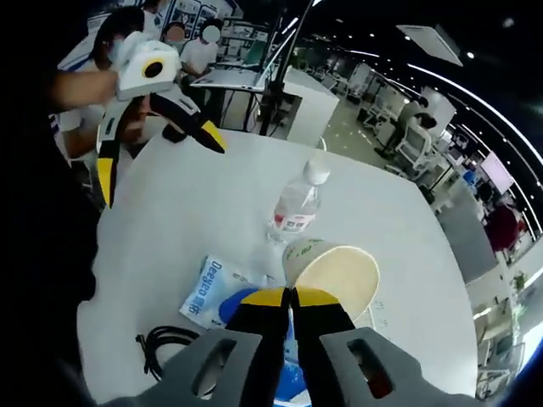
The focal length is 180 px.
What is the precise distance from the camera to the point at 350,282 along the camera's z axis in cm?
12.7

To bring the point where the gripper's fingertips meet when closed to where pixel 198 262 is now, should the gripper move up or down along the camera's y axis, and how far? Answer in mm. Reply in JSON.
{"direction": "down", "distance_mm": 37}

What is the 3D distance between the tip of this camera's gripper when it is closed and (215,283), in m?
0.17

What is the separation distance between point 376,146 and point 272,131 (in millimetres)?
2442

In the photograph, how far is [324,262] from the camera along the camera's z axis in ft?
0.40

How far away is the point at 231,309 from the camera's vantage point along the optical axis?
0.23 meters

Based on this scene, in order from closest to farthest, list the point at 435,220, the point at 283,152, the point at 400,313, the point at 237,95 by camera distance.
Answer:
the point at 400,313, the point at 283,152, the point at 435,220, the point at 237,95

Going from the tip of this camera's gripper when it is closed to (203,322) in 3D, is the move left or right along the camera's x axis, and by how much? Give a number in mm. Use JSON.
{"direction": "left", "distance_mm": 131}

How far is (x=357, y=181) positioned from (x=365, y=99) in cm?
561.5

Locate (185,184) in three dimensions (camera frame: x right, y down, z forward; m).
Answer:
(-0.228, -0.053, 0.361)

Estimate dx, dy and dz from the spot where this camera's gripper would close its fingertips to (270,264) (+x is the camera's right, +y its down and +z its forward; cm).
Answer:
(-4.0, 4.7, 18.2)

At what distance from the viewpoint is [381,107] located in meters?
3.68

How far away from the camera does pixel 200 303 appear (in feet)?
0.70

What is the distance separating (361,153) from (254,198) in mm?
2861

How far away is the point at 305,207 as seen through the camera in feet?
0.82

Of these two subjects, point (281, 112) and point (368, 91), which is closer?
point (281, 112)

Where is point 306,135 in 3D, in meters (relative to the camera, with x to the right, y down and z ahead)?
(0.252, -0.889, 2.085)

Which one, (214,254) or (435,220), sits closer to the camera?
(214,254)

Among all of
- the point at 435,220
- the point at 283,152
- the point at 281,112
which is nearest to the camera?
the point at 283,152

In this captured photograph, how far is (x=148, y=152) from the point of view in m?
0.39

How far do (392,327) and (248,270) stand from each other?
0.34 m

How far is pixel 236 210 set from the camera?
1.186 ft

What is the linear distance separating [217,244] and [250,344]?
270 mm

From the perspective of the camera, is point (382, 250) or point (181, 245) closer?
point (181, 245)

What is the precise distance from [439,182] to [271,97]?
11.543 feet

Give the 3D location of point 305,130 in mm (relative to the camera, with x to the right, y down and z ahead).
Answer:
(238, -937, 2034)

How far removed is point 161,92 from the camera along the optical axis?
0.517 feet
